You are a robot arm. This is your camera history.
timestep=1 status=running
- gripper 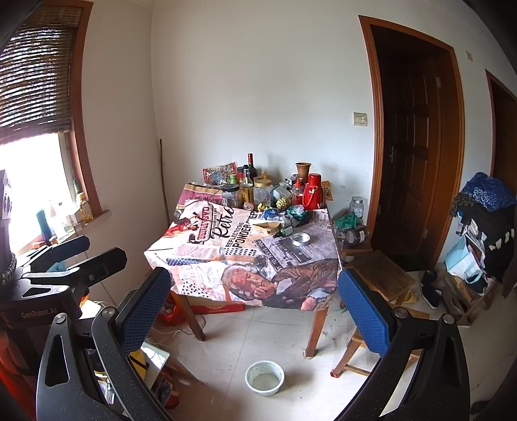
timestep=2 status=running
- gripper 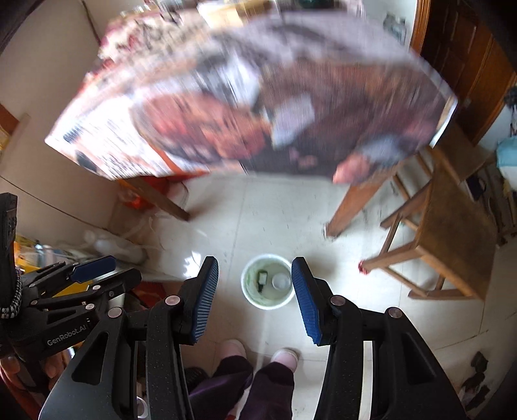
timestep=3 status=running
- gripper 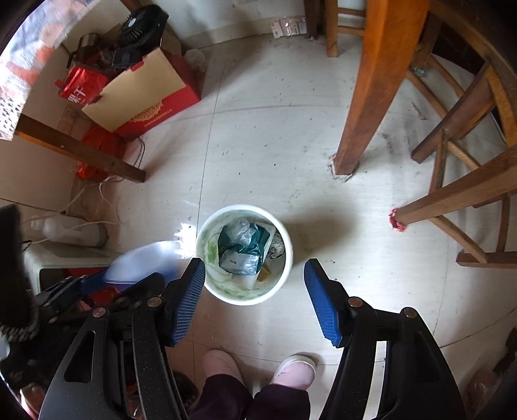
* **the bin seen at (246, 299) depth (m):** 0.323
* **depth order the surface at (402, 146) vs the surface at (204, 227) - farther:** surface at (402, 146)
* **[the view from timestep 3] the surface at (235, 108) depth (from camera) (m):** 0.581
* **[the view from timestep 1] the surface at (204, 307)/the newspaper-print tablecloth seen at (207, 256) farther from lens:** surface at (204, 307)
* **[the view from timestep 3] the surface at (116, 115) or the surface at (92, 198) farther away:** surface at (92, 198)
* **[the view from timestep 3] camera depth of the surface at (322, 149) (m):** 0.499
